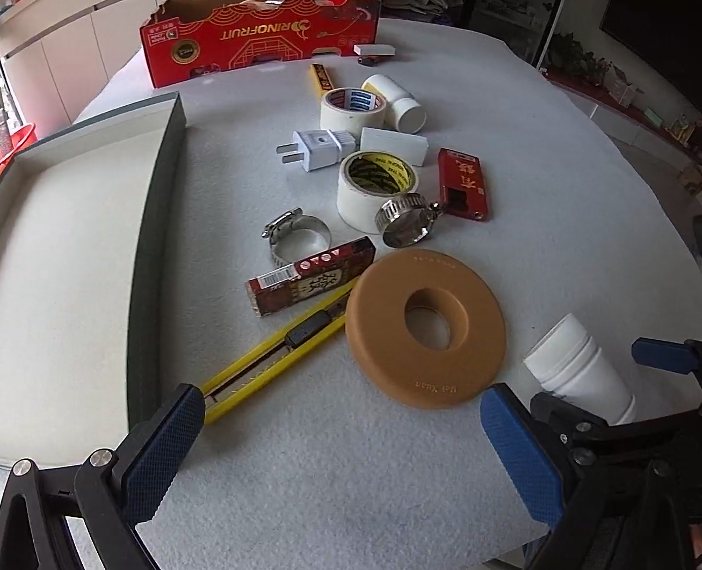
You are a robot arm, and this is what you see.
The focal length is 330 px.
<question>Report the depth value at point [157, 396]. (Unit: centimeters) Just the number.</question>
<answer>13.8</answer>
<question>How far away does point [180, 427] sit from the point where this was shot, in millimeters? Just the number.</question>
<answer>85</answer>
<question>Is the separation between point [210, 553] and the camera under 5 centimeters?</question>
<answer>nope</answer>
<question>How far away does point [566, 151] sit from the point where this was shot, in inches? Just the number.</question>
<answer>12.3</answer>
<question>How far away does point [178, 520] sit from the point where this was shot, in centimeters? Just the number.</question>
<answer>11.0</answer>
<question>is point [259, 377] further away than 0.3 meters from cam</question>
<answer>nope</answer>
